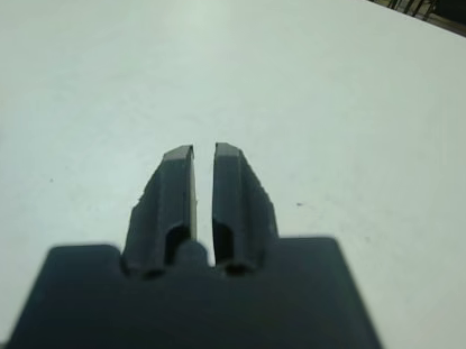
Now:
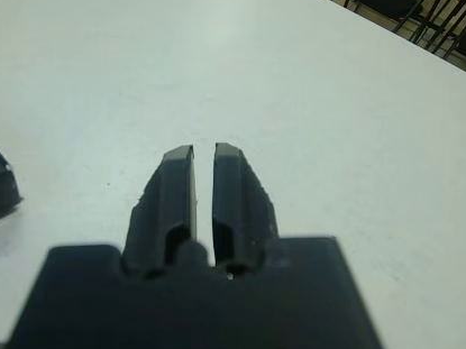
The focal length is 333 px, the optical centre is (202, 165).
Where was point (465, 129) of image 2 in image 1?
[435, 80]
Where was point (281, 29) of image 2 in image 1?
[239, 6]
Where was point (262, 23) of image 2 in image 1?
[219, 2]
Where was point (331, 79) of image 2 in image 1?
[293, 48]
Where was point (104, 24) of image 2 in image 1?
[52, 22]
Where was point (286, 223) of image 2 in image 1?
hidden
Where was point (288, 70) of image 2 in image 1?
[247, 44]
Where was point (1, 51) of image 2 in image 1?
out of view
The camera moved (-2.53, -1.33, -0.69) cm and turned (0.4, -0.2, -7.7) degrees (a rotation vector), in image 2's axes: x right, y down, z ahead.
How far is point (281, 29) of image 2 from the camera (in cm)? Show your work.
Same point in image 1: (239, 6)
Lens distortion: small
Without the rotation = (239, 6) rotated by (-0.4, 0.2, 7.7) degrees = (261, 15)
Disparity in x = 261 - 281 = -20 px
Pixels from centre = 261 - 202 = 59 px
Depth = (focal length · move right - pixels from centre · move ahead) / disparity = (333 · (-2.53) - 59 · (-0.69)) / (-20) = (-842.49 - (-40.71)) / (-20) = -801.78 / (-20) = 40.1 cm
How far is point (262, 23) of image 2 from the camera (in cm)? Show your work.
Same point in image 1: (219, 2)
Lens distortion: small
Without the rotation = (219, 2) rotated by (-0.4, 0.2, 7.7) degrees = (242, 9)
Disparity in x = 242 - 262 = -20 px
Pixels from centre = 242 - 202 = 40 px
Depth = (focal length · move right - pixels from centre · move ahead) / disparity = (333 · (-2.53) - 40 · (-0.69)) / (-20) = (-842.49 - (-27.6)) / (-20) = -814.89 / (-20) = 40.7 cm
